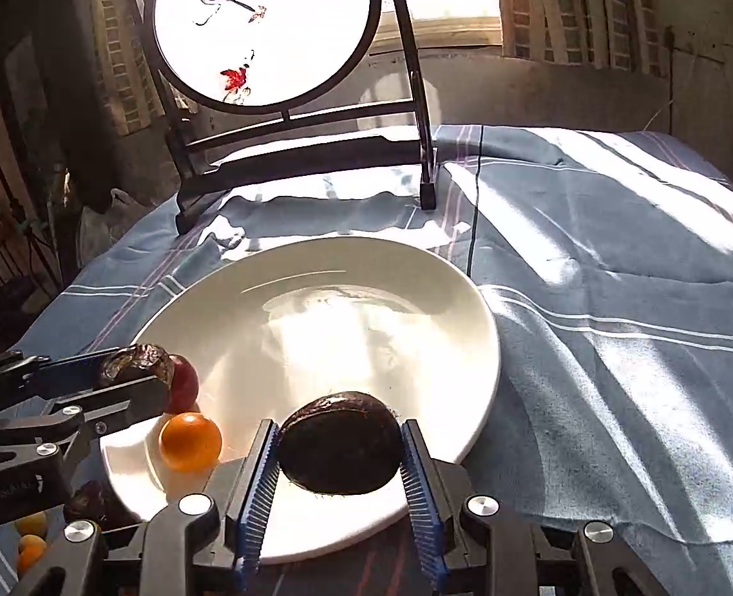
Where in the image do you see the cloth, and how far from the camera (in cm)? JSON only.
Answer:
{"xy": [660, 343], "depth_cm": 22.0}

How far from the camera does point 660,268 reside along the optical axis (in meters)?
0.281

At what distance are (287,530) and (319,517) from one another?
1.8cm

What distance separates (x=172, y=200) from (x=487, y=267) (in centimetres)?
55.5

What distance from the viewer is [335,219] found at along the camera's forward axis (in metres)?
0.447

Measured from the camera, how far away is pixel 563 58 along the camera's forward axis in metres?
0.718

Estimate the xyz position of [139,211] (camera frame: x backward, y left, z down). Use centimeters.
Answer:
(-115.6, 75.5, -30.8)

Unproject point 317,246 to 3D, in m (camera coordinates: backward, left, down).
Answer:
(-0.329, 0.040, -0.043)

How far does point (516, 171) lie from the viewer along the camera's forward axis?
472 millimetres

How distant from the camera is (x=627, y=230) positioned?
1.093 feet

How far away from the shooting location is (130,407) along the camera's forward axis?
0.135 meters

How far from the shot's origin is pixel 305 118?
0.464 m

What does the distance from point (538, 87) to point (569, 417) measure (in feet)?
3.339

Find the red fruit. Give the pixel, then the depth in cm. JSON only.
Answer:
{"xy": [184, 384], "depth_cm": 22.2}

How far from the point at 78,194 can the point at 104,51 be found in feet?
2.286

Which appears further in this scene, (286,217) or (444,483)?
(286,217)

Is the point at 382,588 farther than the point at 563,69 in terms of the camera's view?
No

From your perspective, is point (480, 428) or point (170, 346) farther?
point (170, 346)

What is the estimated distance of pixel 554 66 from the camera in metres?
0.837
